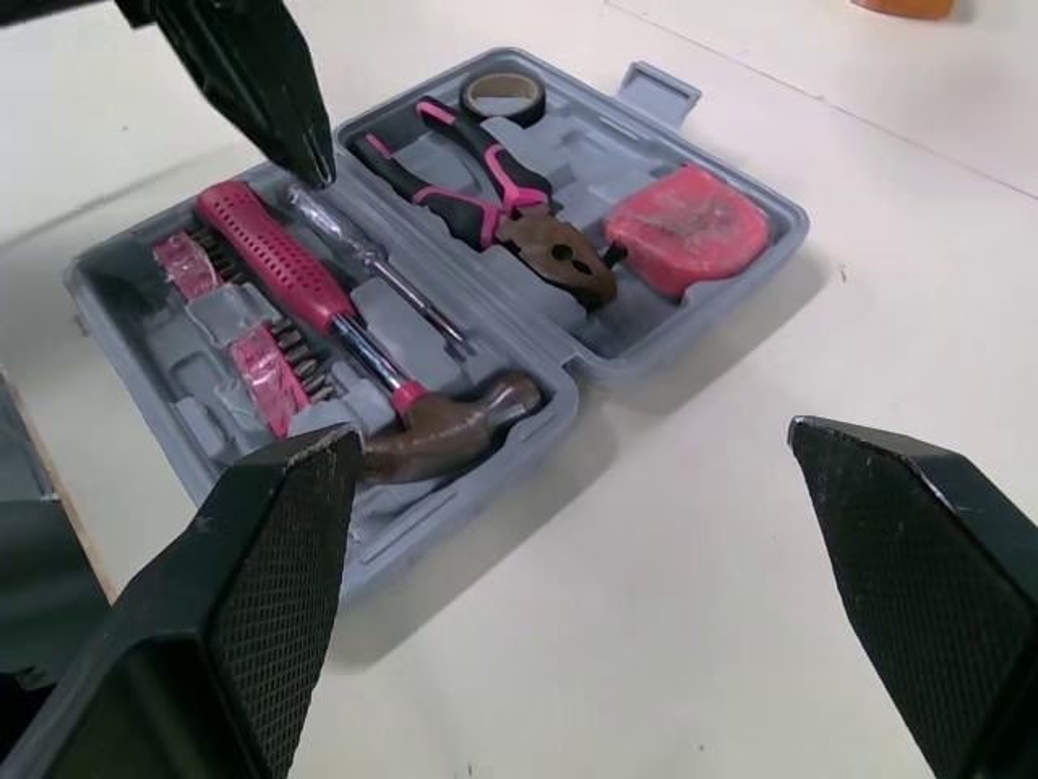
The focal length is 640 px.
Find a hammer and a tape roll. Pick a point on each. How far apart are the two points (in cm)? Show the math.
Hammer: at (448, 434), depth ≈ 20.7 cm
Tape roll: at (513, 96), depth ≈ 33.0 cm
Difference in the image plane ≈ 17.0 cm
Depth difference = 33.0 - 20.7 = 12.3 cm
Total distance = √(difference in the image plane² + depth difference²) = √(17.0² + 12.3²) = 21.0 cm
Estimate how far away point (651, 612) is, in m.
0.19
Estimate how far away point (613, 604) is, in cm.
19.3
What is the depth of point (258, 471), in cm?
7.4
